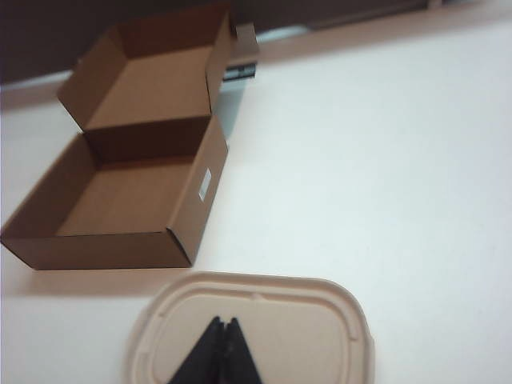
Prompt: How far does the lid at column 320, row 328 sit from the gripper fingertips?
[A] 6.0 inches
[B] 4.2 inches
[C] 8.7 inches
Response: [C] 8.7 inches

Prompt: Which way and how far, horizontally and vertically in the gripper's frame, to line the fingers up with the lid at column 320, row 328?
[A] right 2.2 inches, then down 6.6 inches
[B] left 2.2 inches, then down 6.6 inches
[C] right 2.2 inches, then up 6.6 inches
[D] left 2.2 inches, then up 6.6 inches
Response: [A] right 2.2 inches, then down 6.6 inches

